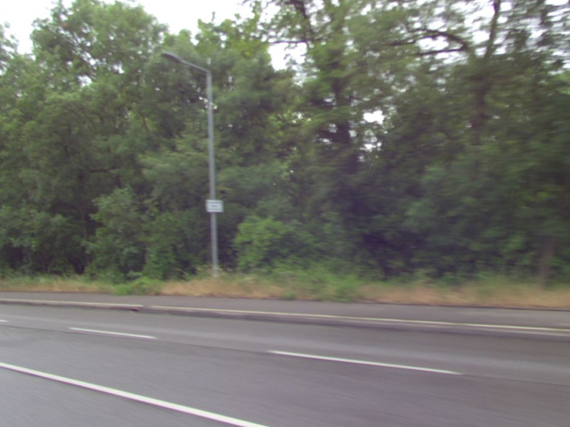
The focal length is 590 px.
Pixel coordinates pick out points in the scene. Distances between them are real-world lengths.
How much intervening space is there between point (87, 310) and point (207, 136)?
1005 cm

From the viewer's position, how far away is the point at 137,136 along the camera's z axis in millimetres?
26272

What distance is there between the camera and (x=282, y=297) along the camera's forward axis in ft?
55.4

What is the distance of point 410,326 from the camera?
11.1 metres

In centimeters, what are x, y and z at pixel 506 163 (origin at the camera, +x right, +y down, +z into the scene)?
(594, -131, 1568)

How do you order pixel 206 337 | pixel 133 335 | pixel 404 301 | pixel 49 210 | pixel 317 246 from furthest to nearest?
pixel 49 210, pixel 317 246, pixel 404 301, pixel 133 335, pixel 206 337

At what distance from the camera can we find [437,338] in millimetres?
10182

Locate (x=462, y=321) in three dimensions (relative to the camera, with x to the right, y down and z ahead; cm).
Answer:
(349, 207, 1133)

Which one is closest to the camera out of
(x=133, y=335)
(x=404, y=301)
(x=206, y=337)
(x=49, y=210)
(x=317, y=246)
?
(x=206, y=337)

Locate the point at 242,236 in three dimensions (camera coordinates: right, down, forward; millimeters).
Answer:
(-1785, 961, 24699)

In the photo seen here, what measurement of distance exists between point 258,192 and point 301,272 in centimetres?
504

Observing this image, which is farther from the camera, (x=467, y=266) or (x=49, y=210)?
(x=49, y=210)

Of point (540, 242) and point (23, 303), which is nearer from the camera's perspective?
point (540, 242)

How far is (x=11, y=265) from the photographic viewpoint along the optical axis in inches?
1315

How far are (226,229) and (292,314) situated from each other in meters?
10.1

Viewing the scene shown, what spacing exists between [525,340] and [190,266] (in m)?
17.2

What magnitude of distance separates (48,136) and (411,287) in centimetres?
2046

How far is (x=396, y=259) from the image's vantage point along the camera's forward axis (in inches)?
726

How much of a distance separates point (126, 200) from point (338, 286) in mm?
12339

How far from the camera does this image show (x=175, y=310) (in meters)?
16.5

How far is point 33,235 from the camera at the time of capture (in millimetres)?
29371

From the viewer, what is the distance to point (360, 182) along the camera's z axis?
58.1 ft

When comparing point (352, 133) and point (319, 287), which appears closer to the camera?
point (319, 287)
